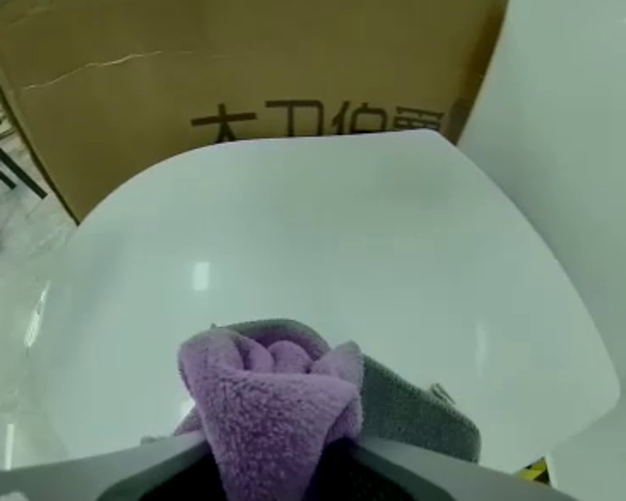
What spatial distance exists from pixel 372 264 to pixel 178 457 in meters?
0.195

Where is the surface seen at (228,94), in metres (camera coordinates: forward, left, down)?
(0.280, 0.093, -0.186)

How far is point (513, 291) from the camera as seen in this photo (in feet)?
0.620

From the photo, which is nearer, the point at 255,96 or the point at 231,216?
the point at 231,216

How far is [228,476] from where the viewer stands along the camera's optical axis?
6.0cm

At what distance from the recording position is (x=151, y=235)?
209 mm

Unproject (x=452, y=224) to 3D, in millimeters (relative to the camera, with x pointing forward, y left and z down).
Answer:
(236, -131, -27)

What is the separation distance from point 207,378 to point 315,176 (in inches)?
9.76

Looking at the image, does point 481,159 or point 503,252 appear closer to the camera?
point 503,252

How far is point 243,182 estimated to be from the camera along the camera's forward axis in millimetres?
272

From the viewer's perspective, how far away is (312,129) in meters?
0.340

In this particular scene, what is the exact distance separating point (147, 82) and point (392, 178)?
28.8cm

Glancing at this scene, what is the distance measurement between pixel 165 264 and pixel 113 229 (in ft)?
0.221

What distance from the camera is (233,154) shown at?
0.959 feet

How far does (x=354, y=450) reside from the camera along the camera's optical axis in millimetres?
69

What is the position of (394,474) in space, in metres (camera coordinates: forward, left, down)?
(0.055, -0.025, 0.061)

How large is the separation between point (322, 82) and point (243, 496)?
0.374 metres

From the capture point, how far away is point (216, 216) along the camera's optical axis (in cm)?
23.9

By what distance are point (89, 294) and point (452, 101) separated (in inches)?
19.18

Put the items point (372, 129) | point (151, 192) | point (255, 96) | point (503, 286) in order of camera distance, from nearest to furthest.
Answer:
point (503, 286)
point (151, 192)
point (255, 96)
point (372, 129)

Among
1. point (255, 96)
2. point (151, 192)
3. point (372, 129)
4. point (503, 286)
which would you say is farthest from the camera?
point (372, 129)

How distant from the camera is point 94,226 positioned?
0.196 meters

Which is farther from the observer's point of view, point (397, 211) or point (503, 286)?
point (397, 211)
